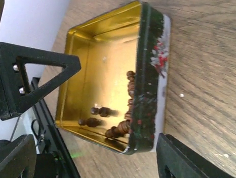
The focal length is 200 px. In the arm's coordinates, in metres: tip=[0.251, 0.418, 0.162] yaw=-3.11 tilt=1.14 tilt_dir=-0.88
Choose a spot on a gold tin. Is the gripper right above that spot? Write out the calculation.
Gold tin: at (151, 80)
Spot straight below the gripper: (223, 148)
Offset right in the image ≈ -0.046 m
Offset up in the image ≈ 0.069 m
Image right, in the arm's axes = (cos(yaw), sin(yaw)) = (cos(-3.11), sin(-3.11)) = (-1.000, -0.032)
Image up, in the arm's axes = (-sin(yaw), cos(yaw)) = (0.032, -1.000)
Move = offset right * image right + offset up * image up = -0.046 * (-1.000, -0.032) + 0.069 * (0.032, -1.000) = (0.048, -0.068) m
Goal = tip + move = (0.251, 0.418) + (0.048, -0.068) = (0.299, 0.350) m
Length of the move = sqrt(0.048^2 + (-0.068)^2) = 0.083 m
Lined up (within 0.02 m)? 0.083 >= 0.02, so no
